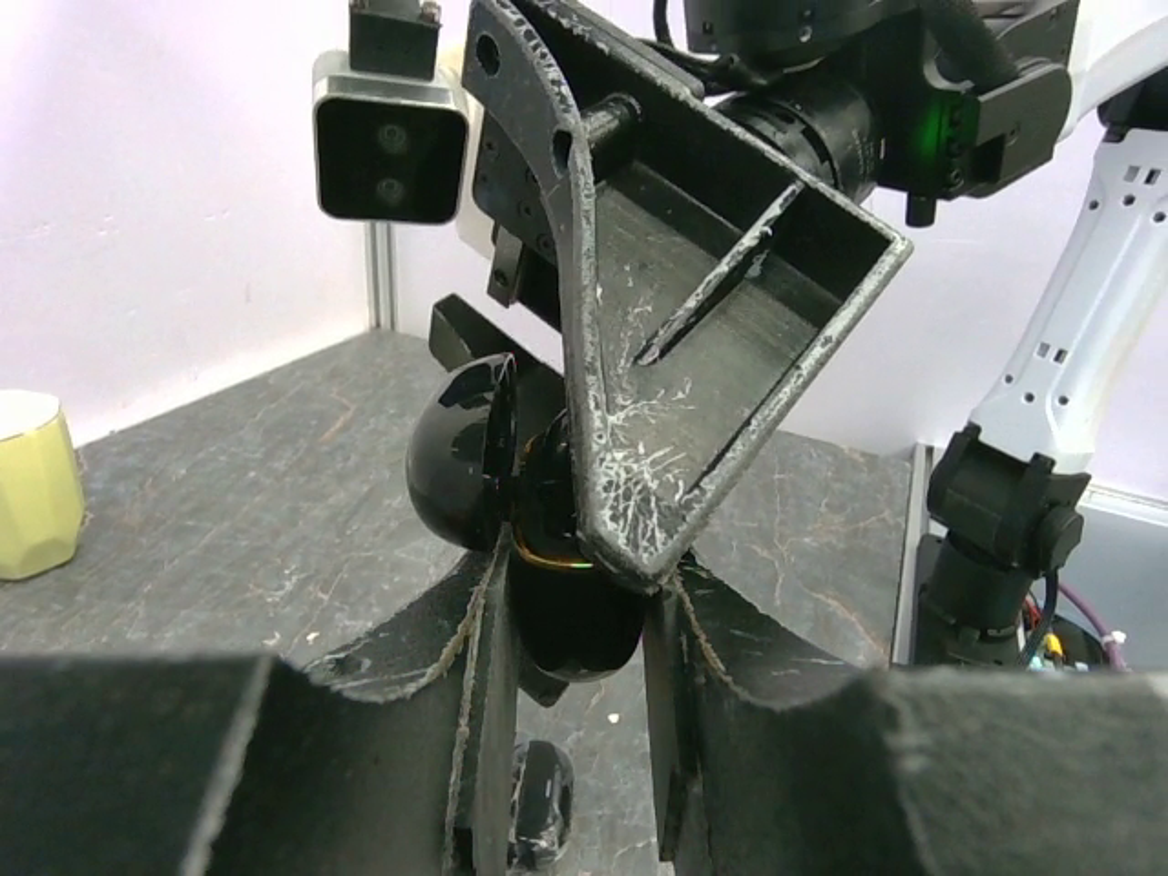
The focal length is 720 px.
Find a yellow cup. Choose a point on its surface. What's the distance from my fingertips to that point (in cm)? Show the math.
Where the fingertips would meet: pixel (586, 531), depth ≈ 14.9 cm
Yellow cup: pixel (42, 500), depth ≈ 46.8 cm
Forward = object depth − fingertip depth = 46.8 − 14.9 = 31.9 cm
Right of the fingertips ≈ -36.3 cm
Down from the fingertips ≈ 2.1 cm
Straight-line distance = √(forward² + right² + down²) = √(31.9² + (-36.3)² + 2.1²) = 48.4 cm
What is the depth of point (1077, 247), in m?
0.416
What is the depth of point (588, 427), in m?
0.108
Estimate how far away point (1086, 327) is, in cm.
41.2
